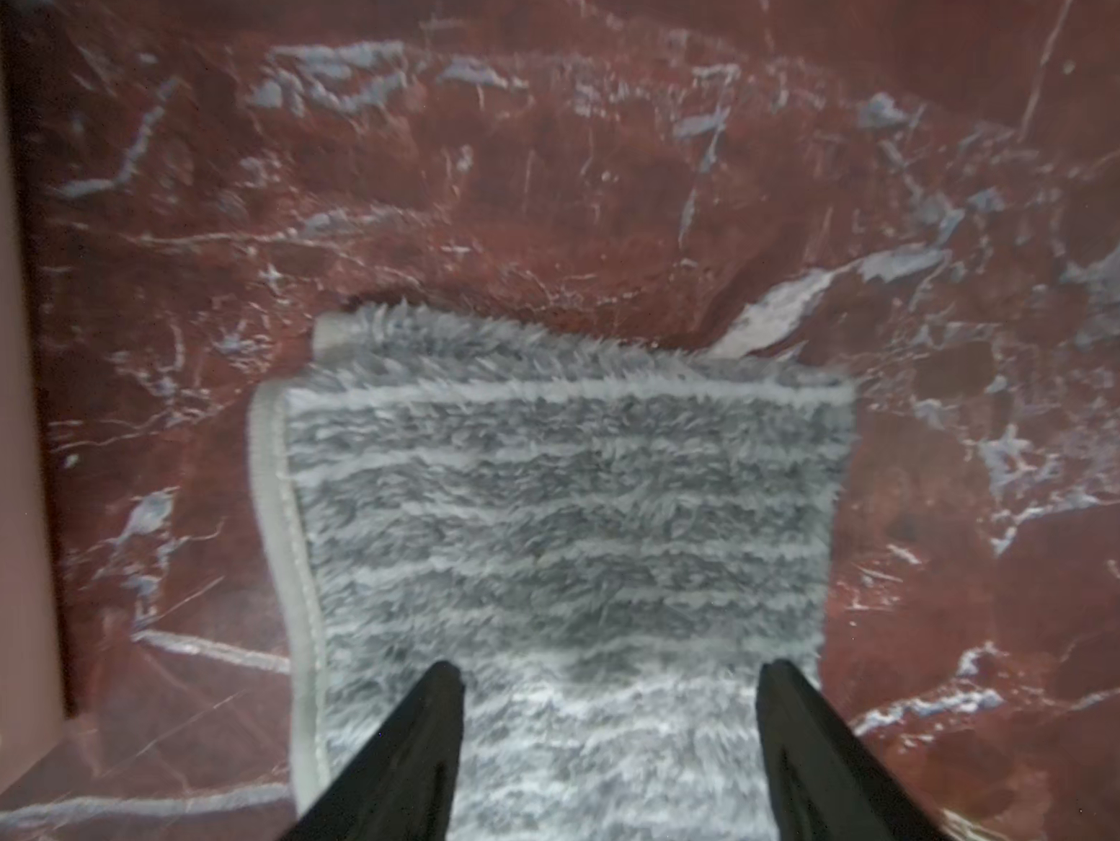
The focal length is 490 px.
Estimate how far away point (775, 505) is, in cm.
12.4
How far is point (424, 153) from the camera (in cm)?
11.0
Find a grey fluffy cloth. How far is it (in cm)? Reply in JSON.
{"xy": [545, 509], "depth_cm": 11.9}
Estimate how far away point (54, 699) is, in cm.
12.7
